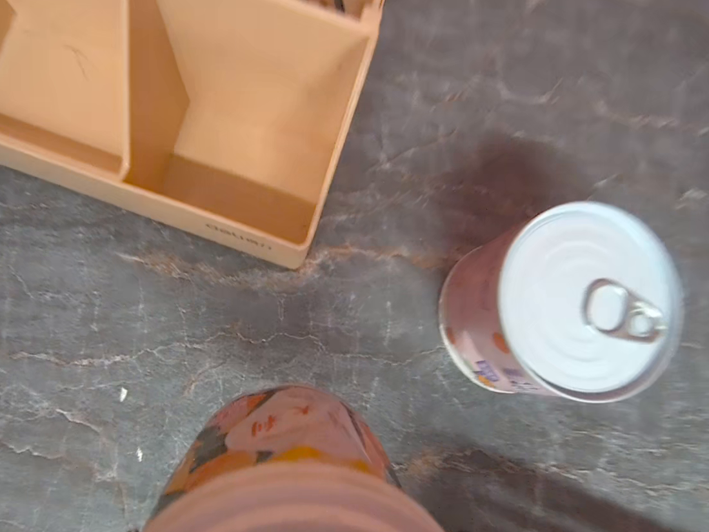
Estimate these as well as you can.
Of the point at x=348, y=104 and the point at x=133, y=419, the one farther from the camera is the point at x=133, y=419.
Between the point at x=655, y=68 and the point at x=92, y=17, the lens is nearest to the point at x=92, y=17.
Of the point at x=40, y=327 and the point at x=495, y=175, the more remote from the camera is the point at x=495, y=175.
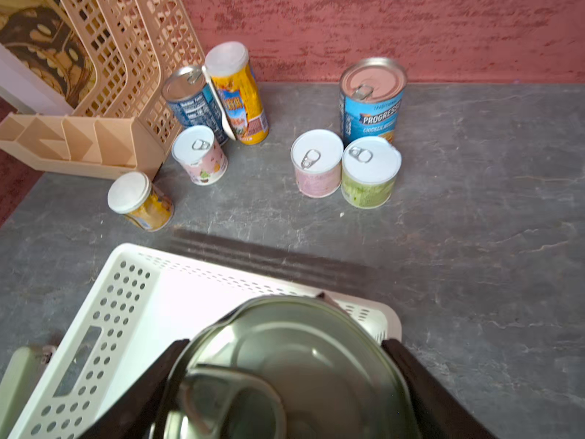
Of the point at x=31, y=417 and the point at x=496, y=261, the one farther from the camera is the point at x=496, y=261.
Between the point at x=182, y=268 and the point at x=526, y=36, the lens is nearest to the point at x=182, y=268.
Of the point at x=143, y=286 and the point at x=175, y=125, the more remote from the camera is the point at x=175, y=125.
